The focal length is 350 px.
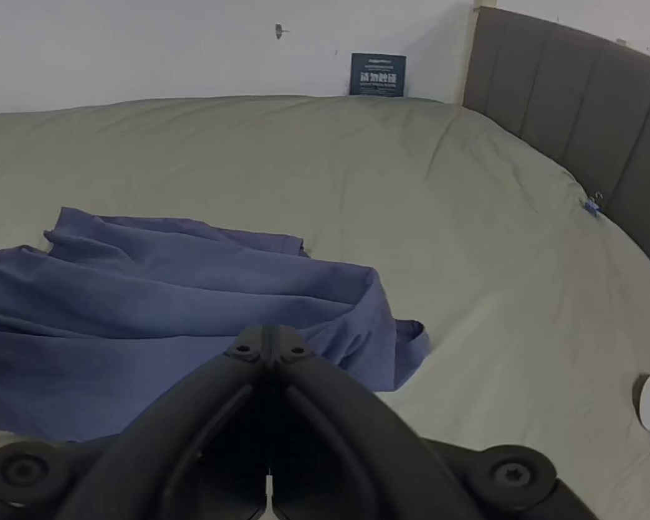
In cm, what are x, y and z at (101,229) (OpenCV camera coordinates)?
(-28.7, -2.8, 39.8)

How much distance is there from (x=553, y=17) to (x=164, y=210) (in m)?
1.38

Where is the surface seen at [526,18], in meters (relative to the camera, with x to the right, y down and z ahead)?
(0.514, -0.530, 0.628)

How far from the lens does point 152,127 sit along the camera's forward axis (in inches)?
26.89

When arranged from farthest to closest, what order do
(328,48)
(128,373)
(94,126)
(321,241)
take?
(328,48) → (94,126) → (321,241) → (128,373)

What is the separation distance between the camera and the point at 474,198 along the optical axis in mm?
554

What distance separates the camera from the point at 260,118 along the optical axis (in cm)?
76.1

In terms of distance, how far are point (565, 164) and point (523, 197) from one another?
170 mm

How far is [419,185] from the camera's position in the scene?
0.58 meters

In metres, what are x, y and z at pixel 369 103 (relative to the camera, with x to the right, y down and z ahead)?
(0.129, -0.417, 0.890)

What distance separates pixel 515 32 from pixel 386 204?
0.61 meters

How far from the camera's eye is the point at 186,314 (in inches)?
12.79

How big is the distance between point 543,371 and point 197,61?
41.21 inches

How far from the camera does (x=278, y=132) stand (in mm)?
701

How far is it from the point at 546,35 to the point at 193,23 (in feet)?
2.99

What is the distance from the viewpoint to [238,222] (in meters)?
0.48

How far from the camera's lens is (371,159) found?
63.5cm

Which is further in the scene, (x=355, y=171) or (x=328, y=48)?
(x=328, y=48)

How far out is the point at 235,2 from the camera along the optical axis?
2.481 feet

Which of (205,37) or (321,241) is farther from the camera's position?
(205,37)

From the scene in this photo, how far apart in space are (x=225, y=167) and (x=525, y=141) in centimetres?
66.6

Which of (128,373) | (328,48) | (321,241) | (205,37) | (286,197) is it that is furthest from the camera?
(328,48)

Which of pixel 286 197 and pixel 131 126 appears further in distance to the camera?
pixel 131 126
